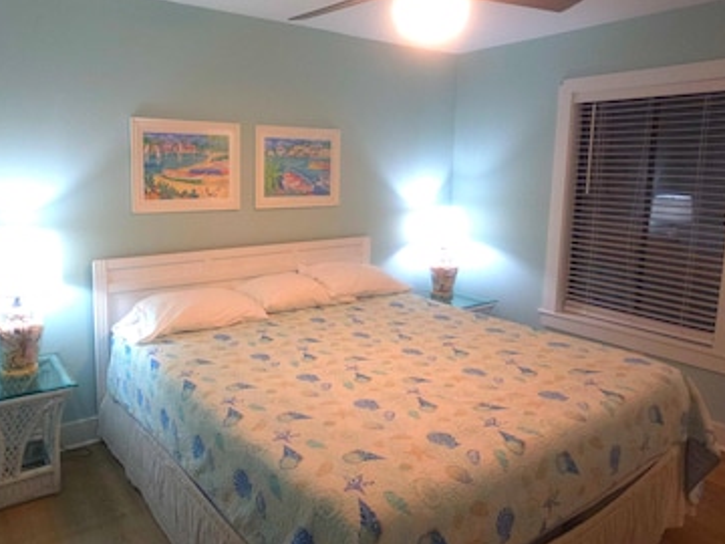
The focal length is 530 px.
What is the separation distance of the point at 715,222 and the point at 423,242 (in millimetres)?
1858

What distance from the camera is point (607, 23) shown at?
354cm

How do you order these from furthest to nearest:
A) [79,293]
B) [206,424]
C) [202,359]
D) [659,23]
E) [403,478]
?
[659,23] → [79,293] → [202,359] → [206,424] → [403,478]

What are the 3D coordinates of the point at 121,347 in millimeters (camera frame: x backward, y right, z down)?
(-2553, -1245, 385)

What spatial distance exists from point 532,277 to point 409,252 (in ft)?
3.00

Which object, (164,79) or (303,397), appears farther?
(164,79)

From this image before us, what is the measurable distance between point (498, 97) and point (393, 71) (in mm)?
838

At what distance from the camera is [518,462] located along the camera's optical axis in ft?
5.65

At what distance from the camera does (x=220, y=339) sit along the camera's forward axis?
2.56m

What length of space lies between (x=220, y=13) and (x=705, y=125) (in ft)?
9.53

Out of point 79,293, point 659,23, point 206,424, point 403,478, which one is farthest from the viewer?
point 659,23

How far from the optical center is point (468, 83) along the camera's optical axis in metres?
4.35

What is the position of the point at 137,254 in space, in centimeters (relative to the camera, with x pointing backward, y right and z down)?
(-287, -131, -10)

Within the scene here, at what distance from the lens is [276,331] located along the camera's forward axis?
9.00 ft

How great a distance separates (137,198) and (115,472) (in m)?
1.48

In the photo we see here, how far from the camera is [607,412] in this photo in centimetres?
207

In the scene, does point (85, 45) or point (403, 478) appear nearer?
point (403, 478)

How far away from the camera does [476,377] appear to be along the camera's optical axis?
2287mm

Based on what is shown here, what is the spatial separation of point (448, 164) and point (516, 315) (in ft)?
4.37

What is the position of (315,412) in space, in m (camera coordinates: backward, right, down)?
(-1.88, -0.19, 0.49)

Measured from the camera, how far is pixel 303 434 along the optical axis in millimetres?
1724

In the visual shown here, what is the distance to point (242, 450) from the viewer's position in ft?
5.50

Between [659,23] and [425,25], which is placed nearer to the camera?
[425,25]
